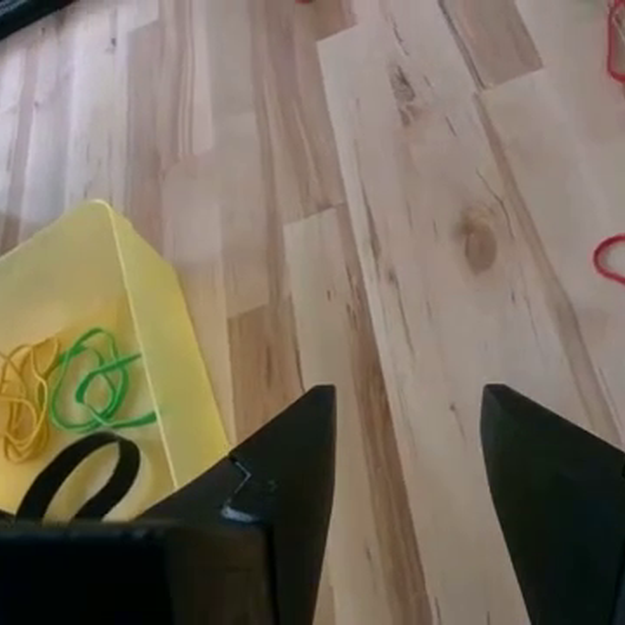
Q1. Side offset from my fingertips to the shallow translucent yellow plastic bin at (84, 276) in cm?
A1. My estimate is 19.1 cm to the left.

Q2. Determine the axial distance between the fingertips and the shallow translucent yellow plastic bin at (84, 276). I need it in cm.
A2. Around 24.4 cm to go.

